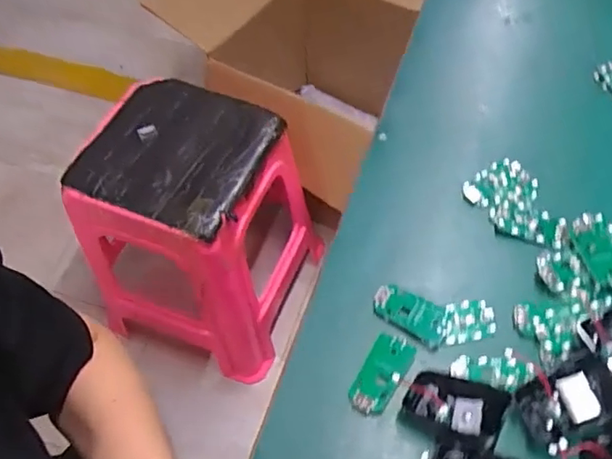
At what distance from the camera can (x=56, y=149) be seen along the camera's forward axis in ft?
5.11

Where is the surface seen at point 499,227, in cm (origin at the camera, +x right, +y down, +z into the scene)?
(17.2, -0.2, 50.1)

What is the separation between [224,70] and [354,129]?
292mm

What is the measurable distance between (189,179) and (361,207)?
1.389ft

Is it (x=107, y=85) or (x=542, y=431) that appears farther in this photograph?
(x=107, y=85)

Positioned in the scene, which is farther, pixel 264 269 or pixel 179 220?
pixel 264 269

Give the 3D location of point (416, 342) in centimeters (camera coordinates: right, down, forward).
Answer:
(8.7, 8.9, 44.7)

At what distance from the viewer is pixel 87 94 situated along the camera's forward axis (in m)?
1.66

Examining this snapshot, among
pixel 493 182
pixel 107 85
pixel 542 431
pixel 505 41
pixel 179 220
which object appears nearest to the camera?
pixel 542 431

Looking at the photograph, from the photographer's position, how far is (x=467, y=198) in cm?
52.2

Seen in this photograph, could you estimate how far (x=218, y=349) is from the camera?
114.0 centimetres

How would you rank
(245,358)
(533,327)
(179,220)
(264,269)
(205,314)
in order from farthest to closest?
(264,269) > (245,358) > (205,314) > (179,220) > (533,327)

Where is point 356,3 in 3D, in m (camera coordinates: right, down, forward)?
(0.117, -0.526, 1.314)

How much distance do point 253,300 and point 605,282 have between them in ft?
2.42

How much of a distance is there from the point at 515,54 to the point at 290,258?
2.068ft

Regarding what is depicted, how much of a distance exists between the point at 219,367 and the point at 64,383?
860mm

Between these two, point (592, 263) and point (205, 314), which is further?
point (205, 314)

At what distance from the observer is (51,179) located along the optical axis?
1.56m

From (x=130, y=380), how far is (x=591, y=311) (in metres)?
0.36

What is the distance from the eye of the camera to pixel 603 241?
0.49m

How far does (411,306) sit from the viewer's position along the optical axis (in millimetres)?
456

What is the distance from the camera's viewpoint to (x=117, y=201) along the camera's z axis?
0.88 meters

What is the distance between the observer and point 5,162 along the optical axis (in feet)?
5.13
